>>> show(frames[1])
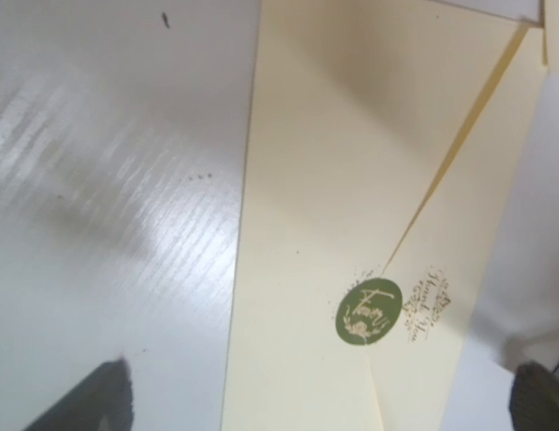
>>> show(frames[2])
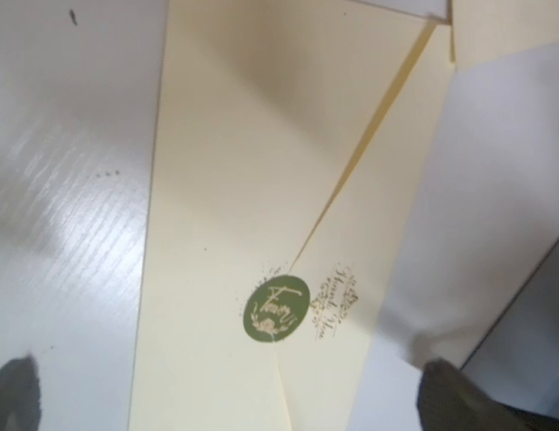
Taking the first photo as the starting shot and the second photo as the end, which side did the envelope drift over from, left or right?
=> right
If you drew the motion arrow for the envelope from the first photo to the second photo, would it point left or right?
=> left
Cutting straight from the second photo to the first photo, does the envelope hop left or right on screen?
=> right
